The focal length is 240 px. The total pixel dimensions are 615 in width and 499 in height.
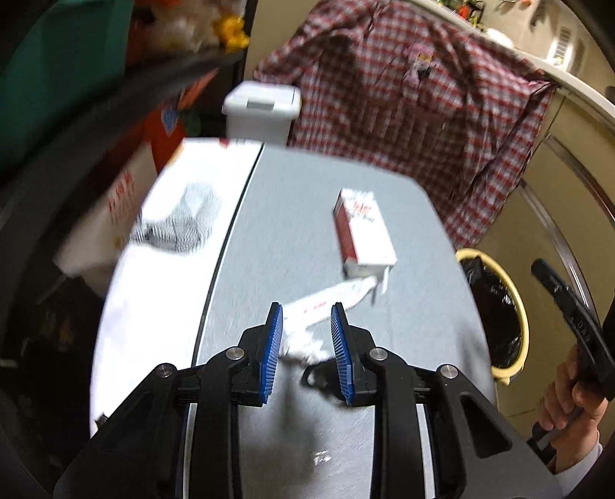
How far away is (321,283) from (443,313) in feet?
0.576

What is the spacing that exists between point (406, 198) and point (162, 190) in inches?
16.28

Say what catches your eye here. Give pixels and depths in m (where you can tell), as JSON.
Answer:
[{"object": "white squeezed tube", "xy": [326, 303]}, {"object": "grey table", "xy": [318, 199], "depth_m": 0.348}, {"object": "red-and-white carton", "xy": [363, 230], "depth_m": 0.273}, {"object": "yellow bin", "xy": [514, 310]}, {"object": "black ring", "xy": [318, 378]}]

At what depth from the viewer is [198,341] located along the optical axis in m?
0.189

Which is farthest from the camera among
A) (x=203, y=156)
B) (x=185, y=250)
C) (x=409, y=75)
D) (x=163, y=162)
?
(x=409, y=75)

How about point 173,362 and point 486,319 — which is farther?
point 486,319

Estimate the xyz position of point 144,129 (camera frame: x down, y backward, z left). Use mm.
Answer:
(-216, -306, 292)

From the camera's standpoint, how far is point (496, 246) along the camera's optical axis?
53.9cm

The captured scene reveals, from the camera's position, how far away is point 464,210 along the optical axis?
2.064 feet

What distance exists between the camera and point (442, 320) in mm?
267

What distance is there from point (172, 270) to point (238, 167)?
0.660 ft

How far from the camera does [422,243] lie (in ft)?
1.139

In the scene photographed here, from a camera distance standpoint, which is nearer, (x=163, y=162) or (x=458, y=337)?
(x=458, y=337)

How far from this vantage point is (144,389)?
0.160 ft

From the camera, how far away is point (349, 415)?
0.179 metres

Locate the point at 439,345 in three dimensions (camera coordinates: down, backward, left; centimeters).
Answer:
(11.8, -24.3, -16.3)

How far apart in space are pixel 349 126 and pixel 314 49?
317 millimetres

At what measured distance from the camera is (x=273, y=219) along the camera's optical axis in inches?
11.89
